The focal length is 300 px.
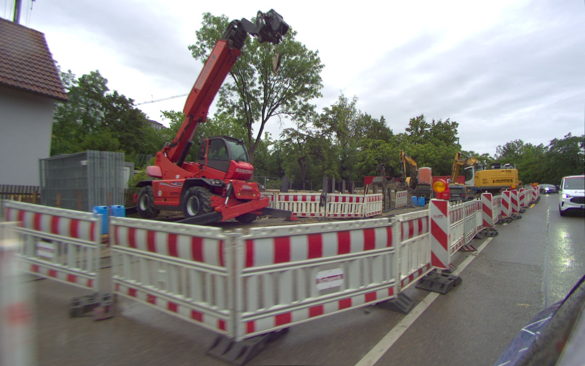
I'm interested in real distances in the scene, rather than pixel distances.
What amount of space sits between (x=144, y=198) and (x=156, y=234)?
12.9 ft

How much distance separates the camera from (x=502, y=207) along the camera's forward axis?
12740 millimetres

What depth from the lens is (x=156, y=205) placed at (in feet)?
35.0

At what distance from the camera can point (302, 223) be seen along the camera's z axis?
10.7 meters

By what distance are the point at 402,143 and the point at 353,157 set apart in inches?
474

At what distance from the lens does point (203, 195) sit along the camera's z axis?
29.5 feet

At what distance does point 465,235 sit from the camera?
23.4ft

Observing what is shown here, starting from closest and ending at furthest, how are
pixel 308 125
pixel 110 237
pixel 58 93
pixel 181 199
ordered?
pixel 110 237, pixel 181 199, pixel 58 93, pixel 308 125

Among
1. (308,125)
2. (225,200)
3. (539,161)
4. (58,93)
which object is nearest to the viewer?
(225,200)

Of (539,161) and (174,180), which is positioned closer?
(174,180)

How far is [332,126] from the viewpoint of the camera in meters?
30.6

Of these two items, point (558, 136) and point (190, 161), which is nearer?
point (190, 161)

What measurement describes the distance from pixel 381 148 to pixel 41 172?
37990 millimetres

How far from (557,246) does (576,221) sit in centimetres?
693

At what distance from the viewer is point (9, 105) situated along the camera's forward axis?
1026 cm

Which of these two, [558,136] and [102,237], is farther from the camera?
[558,136]

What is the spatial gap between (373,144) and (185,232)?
45.5m

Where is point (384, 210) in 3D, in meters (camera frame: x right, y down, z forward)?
(5.31, 1.64, 16.67)

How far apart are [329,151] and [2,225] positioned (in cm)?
3038

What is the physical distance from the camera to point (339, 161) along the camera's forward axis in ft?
124

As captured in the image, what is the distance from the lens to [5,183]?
33.3 feet

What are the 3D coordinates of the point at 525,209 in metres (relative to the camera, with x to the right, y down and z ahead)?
(13.23, 1.60, 16.91)

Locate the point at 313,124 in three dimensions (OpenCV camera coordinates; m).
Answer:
(2.83, -6.14, 34.94)
